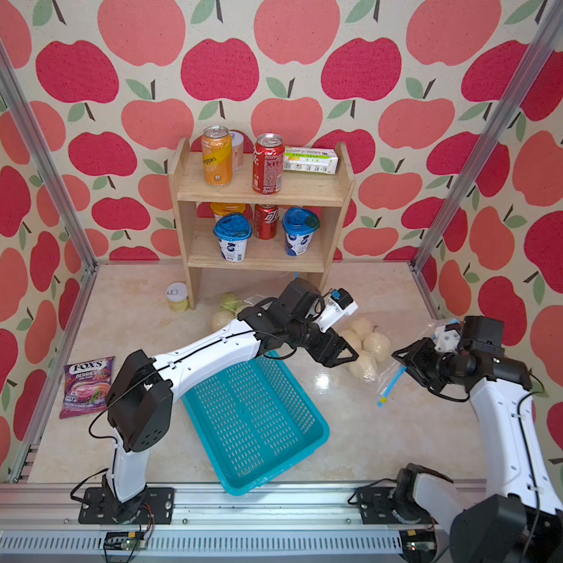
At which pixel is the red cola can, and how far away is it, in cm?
(268, 166), 70.9 cm
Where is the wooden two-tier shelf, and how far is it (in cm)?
(330, 193), 77.9 cm
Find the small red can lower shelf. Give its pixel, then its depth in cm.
(266, 216), 92.3 cm
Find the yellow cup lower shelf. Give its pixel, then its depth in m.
(219, 209), 0.925 m
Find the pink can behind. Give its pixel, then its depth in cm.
(236, 164), 82.9 cm
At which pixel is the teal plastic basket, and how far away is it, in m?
(256, 423), 0.879 m
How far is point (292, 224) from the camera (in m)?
0.88
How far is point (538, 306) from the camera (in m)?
0.77
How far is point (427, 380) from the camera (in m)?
0.70
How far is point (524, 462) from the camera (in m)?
0.43
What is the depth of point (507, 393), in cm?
49.7
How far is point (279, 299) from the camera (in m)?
0.64
